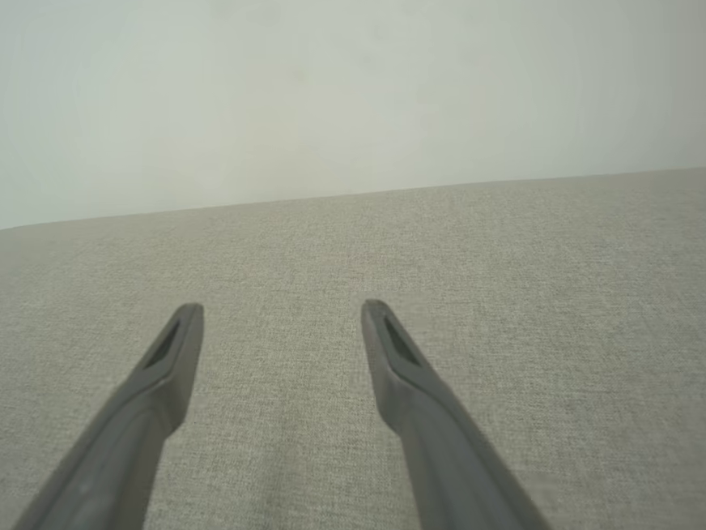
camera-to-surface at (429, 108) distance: 54.1 cm
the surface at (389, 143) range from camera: 56.7 cm
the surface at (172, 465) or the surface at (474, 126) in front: The surface at (172, 465)
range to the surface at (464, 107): 53.6 cm
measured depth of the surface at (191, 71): 54.2 cm
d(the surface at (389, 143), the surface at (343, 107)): 7.7 cm
